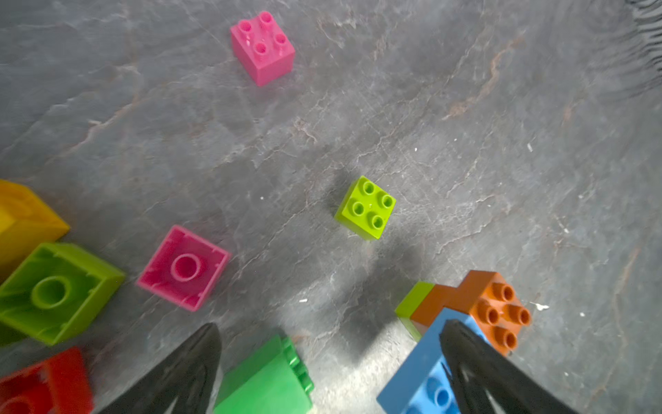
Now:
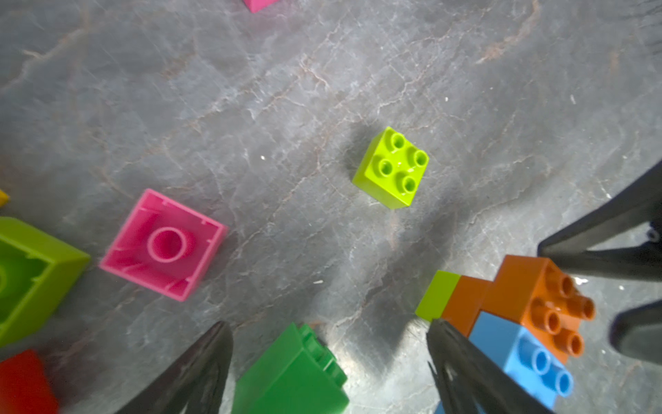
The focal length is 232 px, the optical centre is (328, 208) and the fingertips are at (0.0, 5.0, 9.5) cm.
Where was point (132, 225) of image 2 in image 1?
[161, 252]
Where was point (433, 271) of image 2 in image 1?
[403, 295]
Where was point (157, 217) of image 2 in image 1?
[179, 246]
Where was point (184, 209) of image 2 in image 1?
[200, 241]
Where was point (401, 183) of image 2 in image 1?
[371, 221]
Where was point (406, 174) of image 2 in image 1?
[375, 213]
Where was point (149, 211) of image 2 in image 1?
[174, 242]
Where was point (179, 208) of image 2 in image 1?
[196, 239]
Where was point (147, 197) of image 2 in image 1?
[173, 231]
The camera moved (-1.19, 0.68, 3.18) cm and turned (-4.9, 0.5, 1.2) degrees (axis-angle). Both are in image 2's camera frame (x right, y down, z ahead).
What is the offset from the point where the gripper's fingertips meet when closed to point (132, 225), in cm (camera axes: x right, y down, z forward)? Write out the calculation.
Same point in image 1: (161, 252)
Lens distortion: small
With the camera's turn undone = (161, 252) rotated by (4.9, -0.5, -1.2) degrees = (161, 235)
Shift in x = 161 - 132 = 29 px
Pixels from centre = 161 - 328 = -167 px
Depth = (focal length * move right - pixels from centre * move ahead) / shift = (232 * (-1.19) - (-167) * 3.18) / 29 = (-276.08 - (-531.06)) / 29 = 254.98 / 29 = 8.8 cm
Right of the camera = (x - centre x) * depth / focal length = (132 - 328) * 8.8 / 232 = -7.4 cm
Down from the camera = (y - centre y) * depth / focal length = (225 - 208) * 8.8 / 232 = 0.6 cm
Offset = (right, down, depth) - fingertips = (-7.4, 0.6, 8.8) - (0.0, 5.0, 9.5) = (-7.4, -4.4, -0.7) cm
Is that point where the fingertips would close? no
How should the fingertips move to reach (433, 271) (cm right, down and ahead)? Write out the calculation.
Same point in image 1: (403, 295)
Lens distortion: small
With the camera's turn undone = (403, 295) rotated by (4.9, -0.5, -1.2) degrees = (400, 271)
Shift in x = 400 - 433 = -33 px
Pixels from centre = 400 - 328 = 72 px
Depth = (focal length * move right - pixels from centre * move ahead) / shift = (232 * (-1.19) - 72 * 3.18) / (-33) = (-276.08 - 228.96) / (-33) = -505.04 / (-33) = 15.3 cm
Right of the camera ≈ 6.9 cm
Down from the camera ≈ 3.9 cm
Offset = (right, down, depth) - fingertips = (6.9, 3.9, 15.3) - (0.0, 5.0, 9.5) = (6.9, -1.1, 5.8) cm
Is that point where the fingertips would close? no
